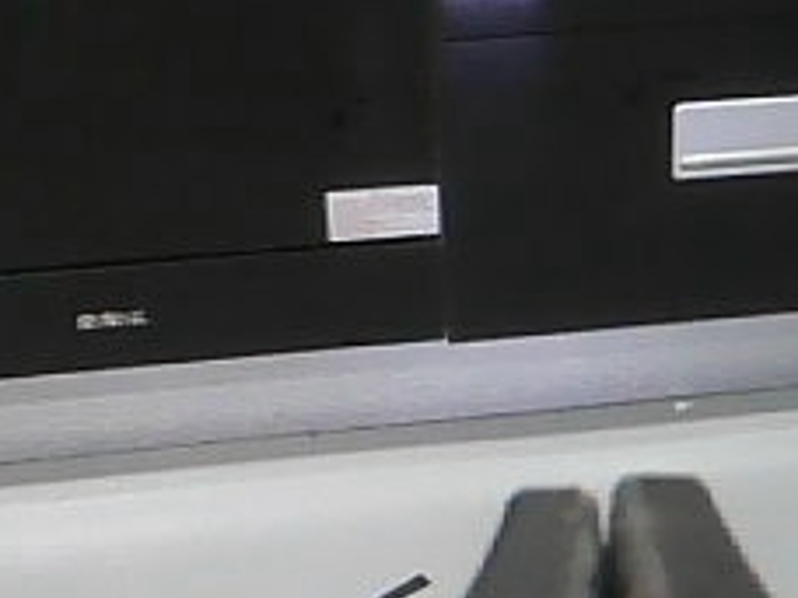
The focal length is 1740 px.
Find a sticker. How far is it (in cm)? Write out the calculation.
Position in the image: (383, 211)
Opposite edges: (326, 217), (437, 209)
Apparent size = √((437 - 326)² + (217 - 209)²) = 111 px
Physical size ≈ 9.8 cm
Depth = focal length · physical size / apparent size = 1740 · 9.8 / 111 = 153.6 cm
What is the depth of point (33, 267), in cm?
149.7
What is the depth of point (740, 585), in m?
0.101
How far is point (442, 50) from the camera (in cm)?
146.6
